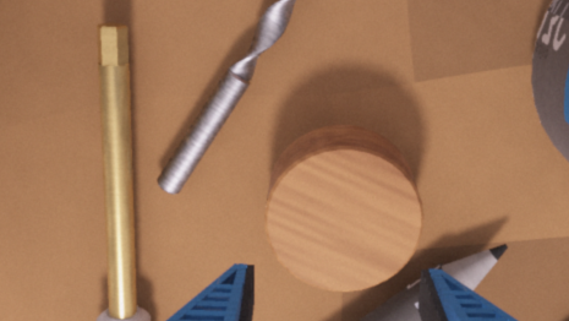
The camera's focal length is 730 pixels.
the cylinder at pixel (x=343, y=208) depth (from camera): 0.19 metres
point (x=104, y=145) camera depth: 0.20 metres
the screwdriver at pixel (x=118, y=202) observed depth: 0.20 metres
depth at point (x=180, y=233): 0.22 metres
